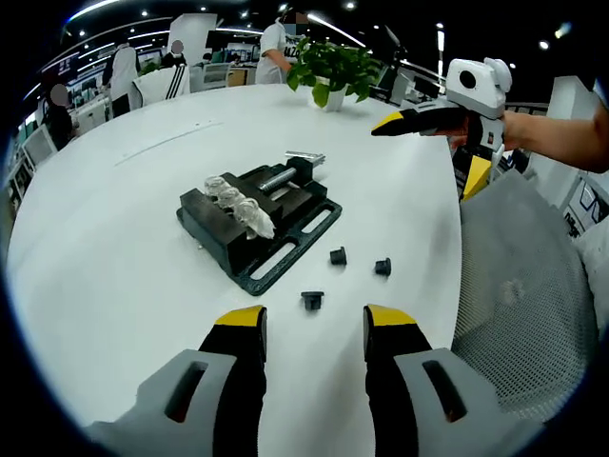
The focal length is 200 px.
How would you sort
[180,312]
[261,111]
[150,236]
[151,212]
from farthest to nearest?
[261,111] > [151,212] > [150,236] > [180,312]

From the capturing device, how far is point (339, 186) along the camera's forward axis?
0.985ft

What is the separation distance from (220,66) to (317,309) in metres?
3.440

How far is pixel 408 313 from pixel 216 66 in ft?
11.331

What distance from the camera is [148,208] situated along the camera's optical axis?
19.4 centimetres

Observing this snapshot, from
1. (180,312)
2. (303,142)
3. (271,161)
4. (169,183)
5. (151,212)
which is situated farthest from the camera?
(303,142)

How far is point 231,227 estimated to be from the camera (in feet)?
0.473

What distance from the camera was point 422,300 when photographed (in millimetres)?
177

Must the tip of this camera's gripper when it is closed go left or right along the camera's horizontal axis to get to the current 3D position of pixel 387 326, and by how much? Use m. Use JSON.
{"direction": "right", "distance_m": 0.034}

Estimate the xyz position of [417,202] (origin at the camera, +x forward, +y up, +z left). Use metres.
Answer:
(0.316, 0.033, -0.183)

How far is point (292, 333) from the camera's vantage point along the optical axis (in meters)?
0.137

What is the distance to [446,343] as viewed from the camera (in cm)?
14.1

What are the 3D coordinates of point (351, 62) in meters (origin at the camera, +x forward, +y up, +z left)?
(0.530, 0.553, -0.138)

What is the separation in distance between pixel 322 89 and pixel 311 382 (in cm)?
74.8

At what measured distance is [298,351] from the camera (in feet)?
0.418

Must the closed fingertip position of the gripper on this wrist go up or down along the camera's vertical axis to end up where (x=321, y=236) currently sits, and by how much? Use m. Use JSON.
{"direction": "up", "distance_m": 0.042}

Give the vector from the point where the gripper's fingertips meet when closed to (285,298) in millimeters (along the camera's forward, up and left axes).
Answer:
(43, -6, 25)

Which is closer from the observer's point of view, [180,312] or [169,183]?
[180,312]

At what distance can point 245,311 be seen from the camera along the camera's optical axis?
0.314ft

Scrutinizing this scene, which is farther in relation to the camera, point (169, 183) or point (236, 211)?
point (169, 183)

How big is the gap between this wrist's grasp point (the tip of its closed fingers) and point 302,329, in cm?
3.8

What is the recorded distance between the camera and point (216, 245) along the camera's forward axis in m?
0.144

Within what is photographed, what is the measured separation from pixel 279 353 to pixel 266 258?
0.087 metres

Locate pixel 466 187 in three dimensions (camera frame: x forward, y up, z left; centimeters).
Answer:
(14.3, 3.2, -14.2)

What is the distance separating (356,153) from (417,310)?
338mm

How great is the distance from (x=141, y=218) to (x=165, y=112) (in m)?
0.591

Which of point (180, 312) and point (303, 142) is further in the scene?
point (303, 142)
